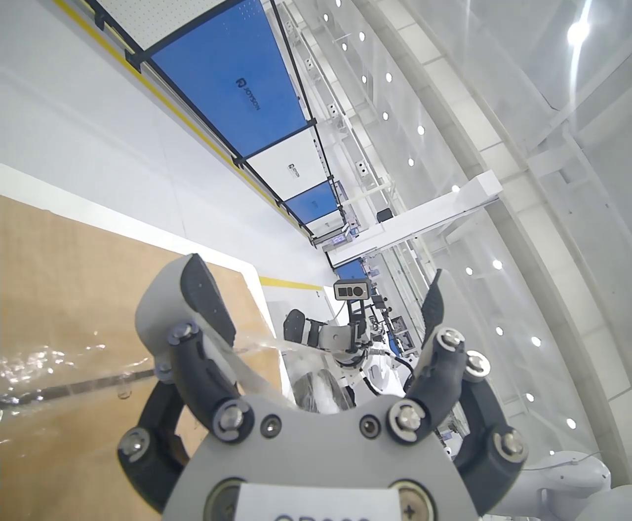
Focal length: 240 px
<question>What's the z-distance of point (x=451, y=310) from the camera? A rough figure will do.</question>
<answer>9 centimeters.</answer>
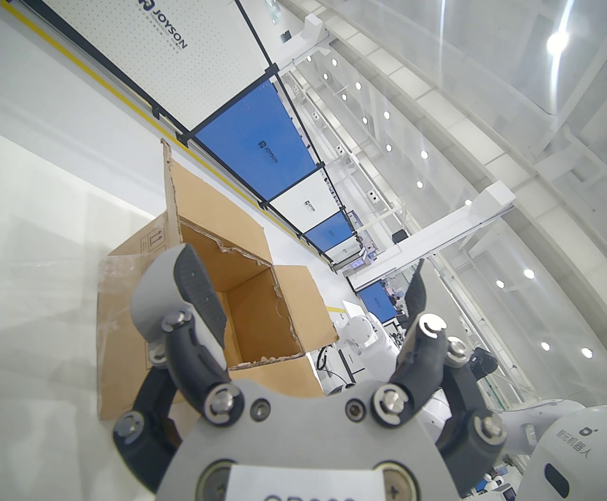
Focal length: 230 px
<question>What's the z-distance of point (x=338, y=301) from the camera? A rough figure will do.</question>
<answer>473 centimeters.</answer>
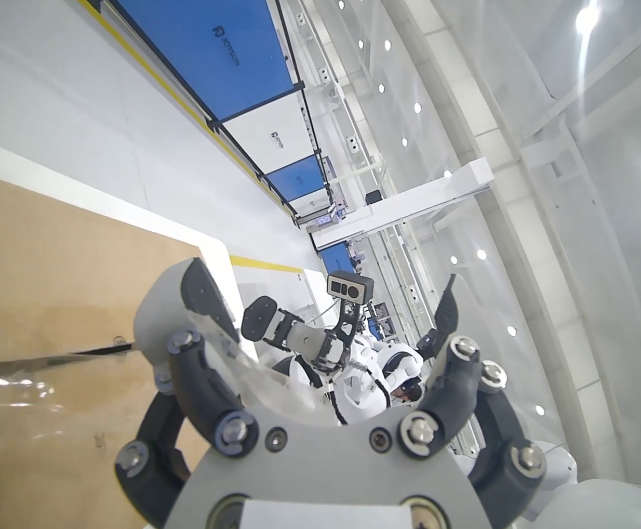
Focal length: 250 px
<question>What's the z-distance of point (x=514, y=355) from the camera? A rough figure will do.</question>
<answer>560 centimeters.</answer>
